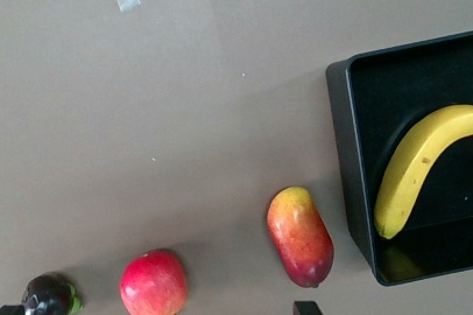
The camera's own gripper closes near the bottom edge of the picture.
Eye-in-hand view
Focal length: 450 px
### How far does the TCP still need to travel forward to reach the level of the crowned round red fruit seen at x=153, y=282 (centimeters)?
The crowned round red fruit seen at x=153, y=282 is 32.6 cm ahead.

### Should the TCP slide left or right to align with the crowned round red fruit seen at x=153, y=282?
Looks like left.

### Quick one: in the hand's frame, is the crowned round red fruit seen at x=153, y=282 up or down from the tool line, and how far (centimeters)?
The up/down move of the end effector in its own frame that lines it up with the crowned round red fruit seen at x=153, y=282 is 12.2 cm down.

